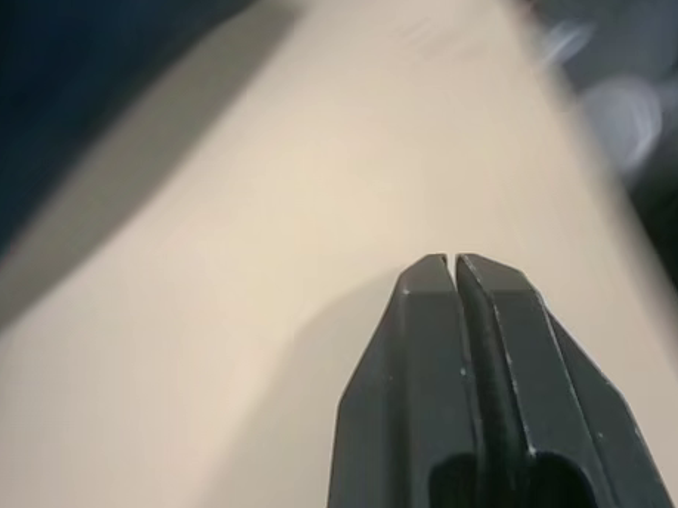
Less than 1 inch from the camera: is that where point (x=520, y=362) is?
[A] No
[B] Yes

A

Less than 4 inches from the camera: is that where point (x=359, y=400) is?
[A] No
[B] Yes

B

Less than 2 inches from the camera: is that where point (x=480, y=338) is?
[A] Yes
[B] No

B

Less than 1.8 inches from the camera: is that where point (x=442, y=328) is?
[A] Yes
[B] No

B

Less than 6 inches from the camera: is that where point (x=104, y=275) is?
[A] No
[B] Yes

B

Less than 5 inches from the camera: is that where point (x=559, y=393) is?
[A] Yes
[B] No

A

